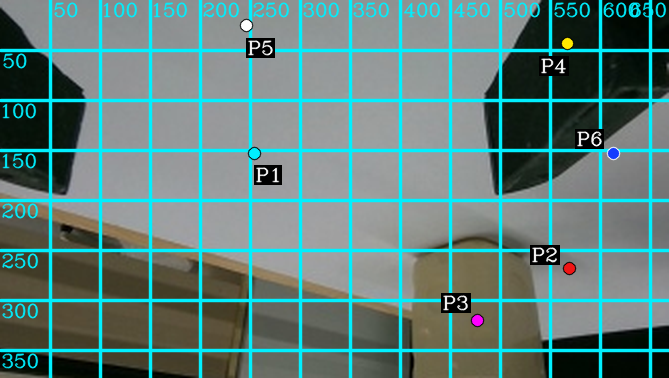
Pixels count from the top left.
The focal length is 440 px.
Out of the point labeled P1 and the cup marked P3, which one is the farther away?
The cup marked P3
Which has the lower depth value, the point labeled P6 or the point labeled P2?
The point labeled P6
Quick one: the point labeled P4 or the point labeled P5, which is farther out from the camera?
The point labeled P5
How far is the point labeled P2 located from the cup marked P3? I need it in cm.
14.2cm
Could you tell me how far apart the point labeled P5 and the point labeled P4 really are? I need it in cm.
14.9cm
